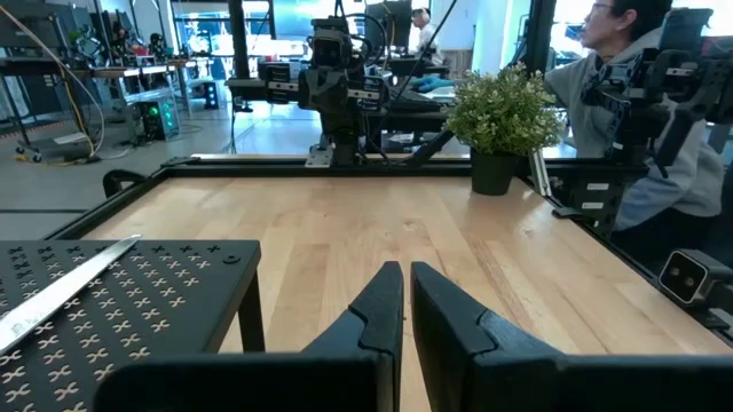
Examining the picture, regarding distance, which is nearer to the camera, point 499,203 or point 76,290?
point 76,290

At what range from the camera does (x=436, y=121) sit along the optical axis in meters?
1.098

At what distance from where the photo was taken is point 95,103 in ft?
13.196

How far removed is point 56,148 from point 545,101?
487.0 cm

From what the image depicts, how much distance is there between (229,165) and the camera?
0.789m

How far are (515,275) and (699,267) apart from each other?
0.170m

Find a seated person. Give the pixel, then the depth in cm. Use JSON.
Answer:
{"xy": [615, 89], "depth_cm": 77.9}

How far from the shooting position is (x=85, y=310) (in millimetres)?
161

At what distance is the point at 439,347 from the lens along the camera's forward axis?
7.6 cm

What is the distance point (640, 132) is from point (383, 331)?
0.887 metres

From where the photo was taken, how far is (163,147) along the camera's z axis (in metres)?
4.218

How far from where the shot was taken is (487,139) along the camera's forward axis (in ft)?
1.934

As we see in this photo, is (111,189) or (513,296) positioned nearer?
(513,296)

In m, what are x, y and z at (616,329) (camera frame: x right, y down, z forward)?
(0.231, 0.112, 0.343)

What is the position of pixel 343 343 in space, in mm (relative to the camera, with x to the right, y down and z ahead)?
(-4, 22, 61)

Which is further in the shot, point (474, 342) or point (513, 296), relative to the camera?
point (513, 296)

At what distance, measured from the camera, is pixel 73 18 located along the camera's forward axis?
4.068 meters

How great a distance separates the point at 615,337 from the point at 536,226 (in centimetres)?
24.2
